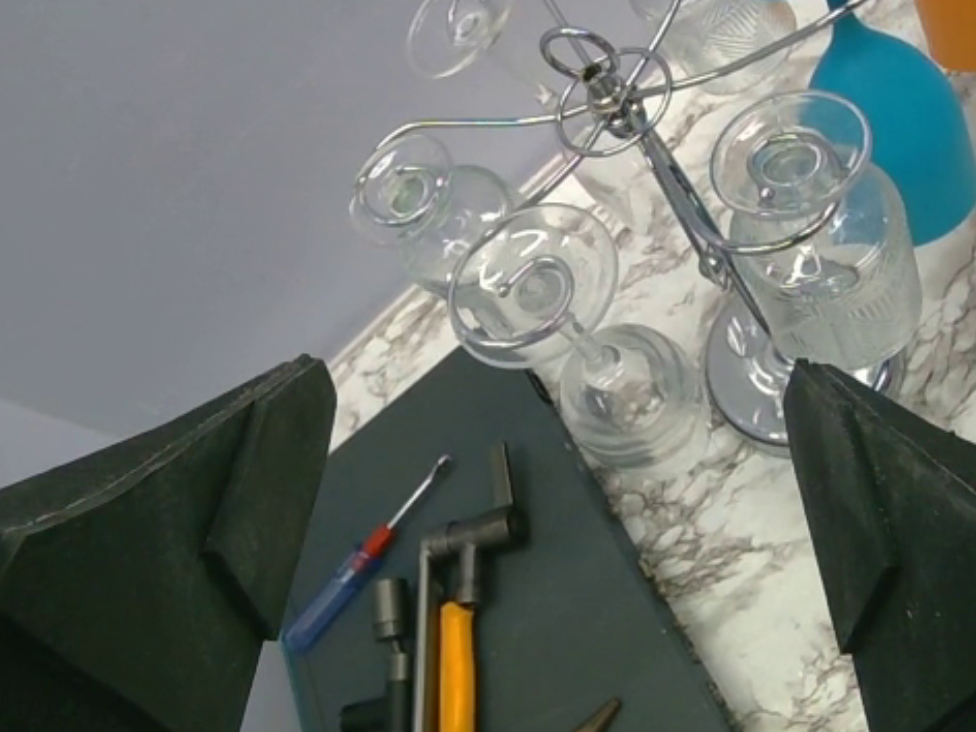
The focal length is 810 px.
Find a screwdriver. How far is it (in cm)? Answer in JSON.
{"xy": [360, 565], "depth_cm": 63.4}
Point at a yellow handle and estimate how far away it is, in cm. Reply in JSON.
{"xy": [455, 619], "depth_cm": 57.1}
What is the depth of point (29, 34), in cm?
54.2
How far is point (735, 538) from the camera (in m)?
0.571
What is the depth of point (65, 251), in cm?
64.5
